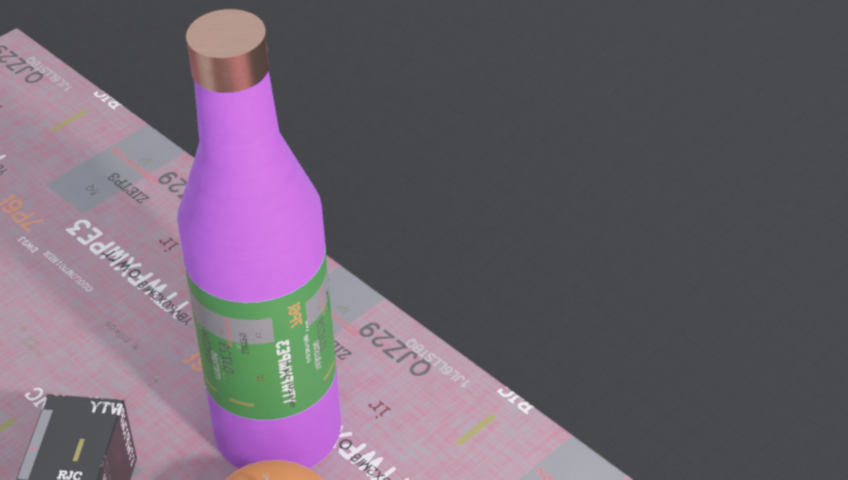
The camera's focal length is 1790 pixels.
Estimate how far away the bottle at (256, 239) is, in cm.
73.1
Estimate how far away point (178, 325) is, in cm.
88.9
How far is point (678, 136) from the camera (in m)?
2.176
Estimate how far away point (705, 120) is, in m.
2.196
